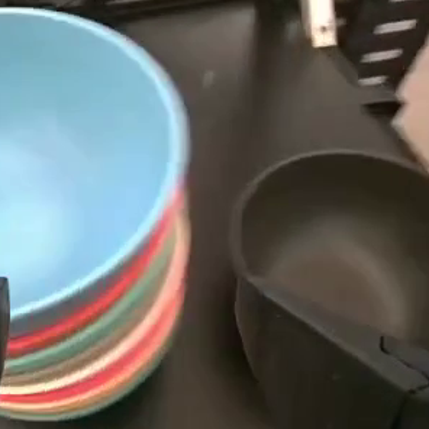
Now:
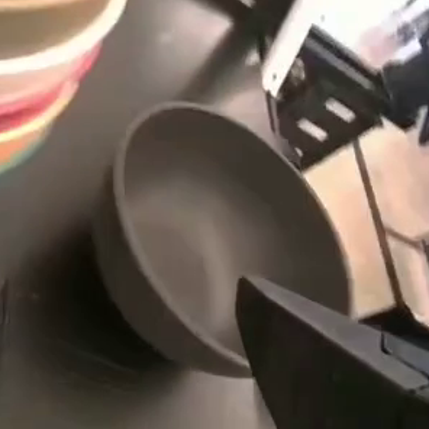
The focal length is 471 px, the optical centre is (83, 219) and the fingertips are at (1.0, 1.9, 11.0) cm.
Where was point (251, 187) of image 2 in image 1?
[365, 193]
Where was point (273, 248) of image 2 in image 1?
[419, 242]
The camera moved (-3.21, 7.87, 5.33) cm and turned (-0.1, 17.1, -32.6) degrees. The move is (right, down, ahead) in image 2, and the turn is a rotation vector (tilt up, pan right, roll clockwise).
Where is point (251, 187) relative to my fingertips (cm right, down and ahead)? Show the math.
Match in image 1: (365, 193)
Lens distortion: small
With the camera's turn undone = (365, 193) rotated by (0.1, -17.1, 32.6) degrees = (179, 297)
Disparity in y = 297 - 187 = 110 px
Pixels from centre = 297 - 219 = 78 px
Depth = (focal length × move down - pixels from centre × move ahead) / disparity = (471 × 7.87 - 78 × 5.33) / 110 = (3706.77 - 415.74) / 110 = 3291.03 / 110 = 29.9 cm
Right of the camera = (x - centre x) × depth / focal length = (251 - 83) × 29.9 / 471 = 10.7 cm
Down from the camera = (y - centre y) × depth / focal length = (187 - 219) × 29.9 / 471 = -2.0 cm
From the fingertips = (right, down, depth) - fingertips = (10.7, -2.0, 29.9) - (1.0, 1.9, 11.0) = (9.7, -3.9, 18.9) cm
Between the fingers? no
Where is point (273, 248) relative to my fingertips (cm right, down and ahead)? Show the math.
Match in image 1: (419, 242)
Lens distortion: small
With the camera's turn undone = (419, 242) rotated by (0.1, -17.1, 32.6) degrees = (192, 356)
Disparity in y = 356 - 248 = 108 px
Pixels from centre = 356 - 219 = 137 px
Depth = (focal length × move down - pixels from centre × move ahead) / disparity = (471 × 7.87 - 137 × 5.33) / 108 = (3706.77 - 730.21) / 108 = 2976.56 / 108 = 27.6 cm
Right of the camera = (x - centre x) × depth / focal length = (273 - 83) × 27.6 / 471 = 11.1 cm
Down from the camera = (y - centre y) × depth / focal length = (248 - 219) × 27.6 / 471 = 1.7 cm
From the fingertips = (right, down, depth) - fingertips = (11.1, 1.7, 27.6) - (1.0, 1.9, 11.0) = (10.1, -0.2, 16.6) cm
Between the fingers? no
